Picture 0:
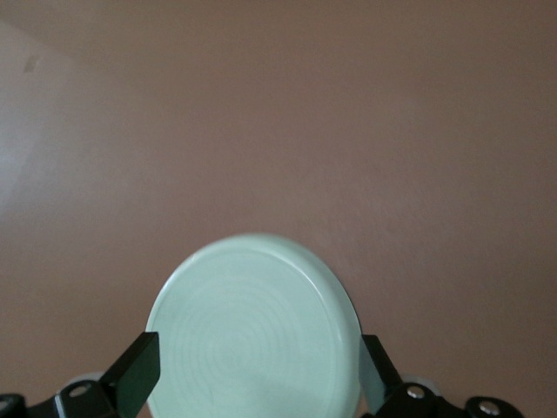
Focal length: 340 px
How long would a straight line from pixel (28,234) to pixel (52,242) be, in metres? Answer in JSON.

{"value_m": 0.047}

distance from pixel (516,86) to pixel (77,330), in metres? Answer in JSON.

{"value_m": 0.436}

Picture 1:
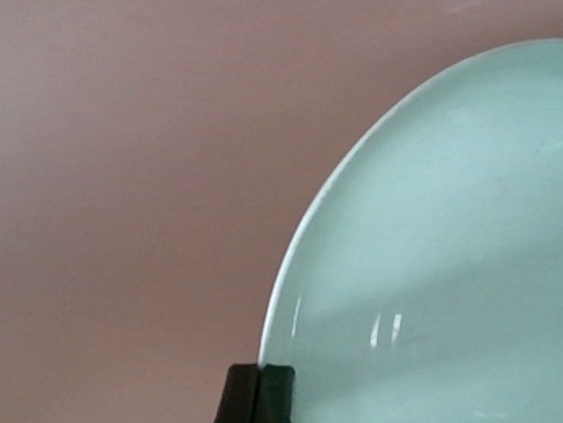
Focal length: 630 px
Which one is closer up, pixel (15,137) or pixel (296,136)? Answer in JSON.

{"value": "pixel (296,136)"}

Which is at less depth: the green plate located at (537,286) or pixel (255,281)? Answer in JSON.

{"value": "green plate located at (537,286)"}

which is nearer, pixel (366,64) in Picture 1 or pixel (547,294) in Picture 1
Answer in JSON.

{"value": "pixel (547,294) in Picture 1"}

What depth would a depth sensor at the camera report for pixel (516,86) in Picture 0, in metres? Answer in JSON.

{"value_m": 0.246}

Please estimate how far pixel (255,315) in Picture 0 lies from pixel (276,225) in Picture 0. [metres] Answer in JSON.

{"value_m": 0.080}

